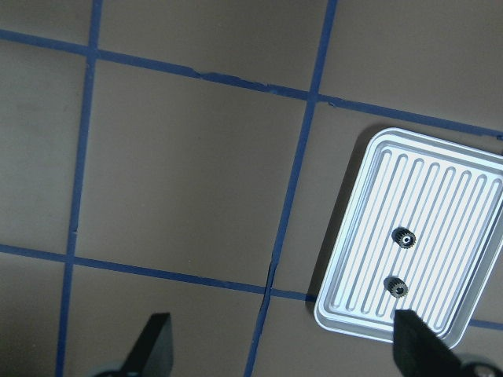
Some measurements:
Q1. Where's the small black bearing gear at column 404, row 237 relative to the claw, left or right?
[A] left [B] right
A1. [B]

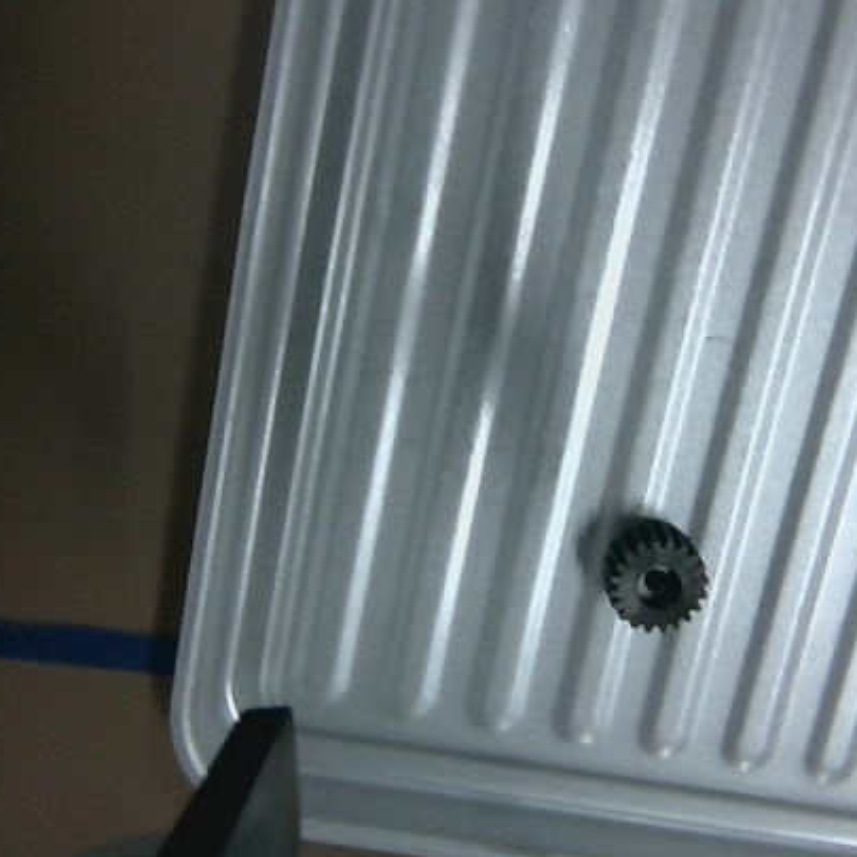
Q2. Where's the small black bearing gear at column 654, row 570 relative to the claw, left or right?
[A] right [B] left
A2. [A]

